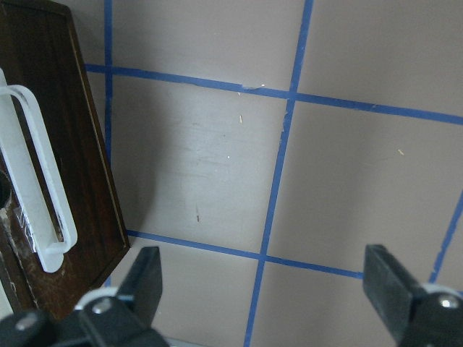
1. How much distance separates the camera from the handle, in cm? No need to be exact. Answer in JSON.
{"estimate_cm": 32}
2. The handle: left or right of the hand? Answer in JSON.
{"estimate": "left"}
